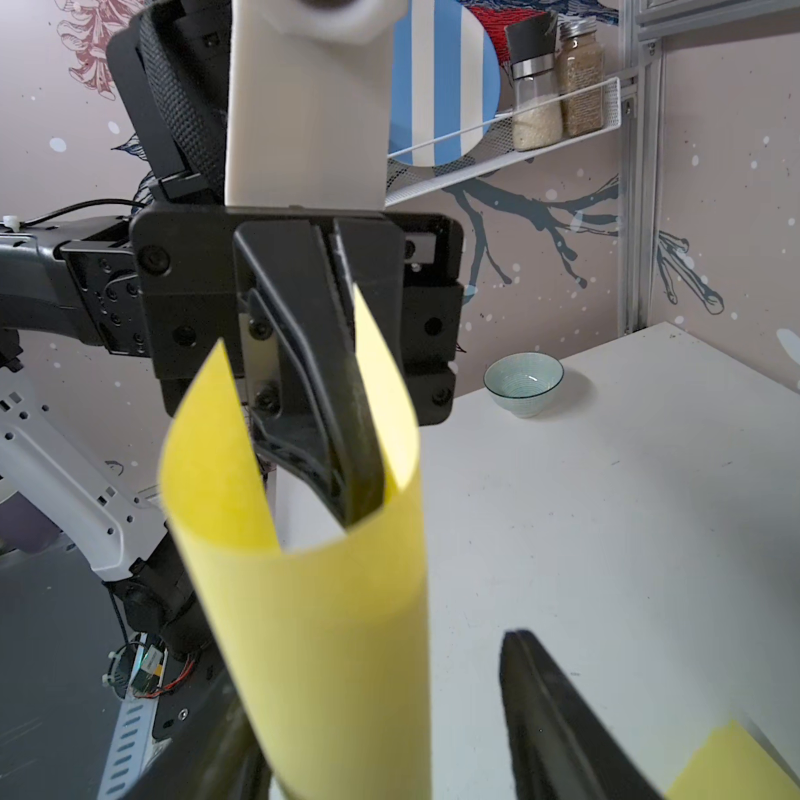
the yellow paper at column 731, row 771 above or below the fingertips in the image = below
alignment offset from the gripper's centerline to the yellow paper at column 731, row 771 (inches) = 9 right; 10 down
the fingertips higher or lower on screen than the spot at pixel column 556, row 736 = higher
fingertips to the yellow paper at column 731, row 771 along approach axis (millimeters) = 106
